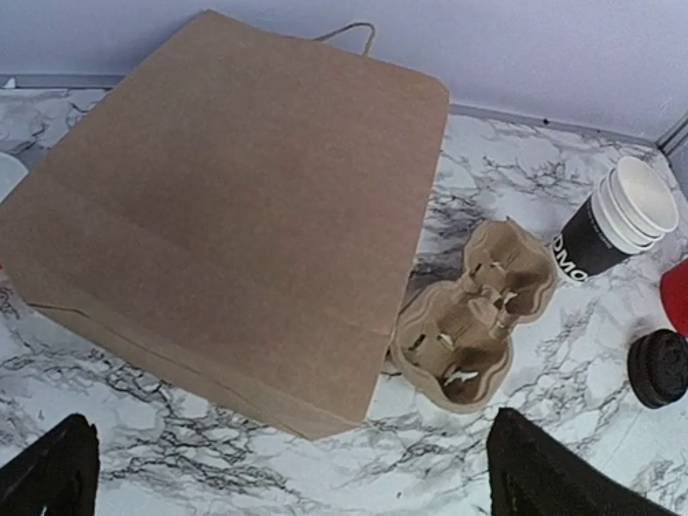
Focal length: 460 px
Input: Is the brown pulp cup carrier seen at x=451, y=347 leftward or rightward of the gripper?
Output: Right
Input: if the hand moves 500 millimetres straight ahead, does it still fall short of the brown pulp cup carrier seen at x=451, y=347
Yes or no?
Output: No
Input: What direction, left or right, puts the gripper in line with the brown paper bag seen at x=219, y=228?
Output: Left
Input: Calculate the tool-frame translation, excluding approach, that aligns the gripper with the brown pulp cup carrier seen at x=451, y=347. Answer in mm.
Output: Right: 147 millimetres, down: 195 millimetres
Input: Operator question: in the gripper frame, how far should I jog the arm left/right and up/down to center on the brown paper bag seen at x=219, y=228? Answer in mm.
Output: Left: 45 millimetres, down: 49 millimetres
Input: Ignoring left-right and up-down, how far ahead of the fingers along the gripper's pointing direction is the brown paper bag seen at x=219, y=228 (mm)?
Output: 194 millimetres
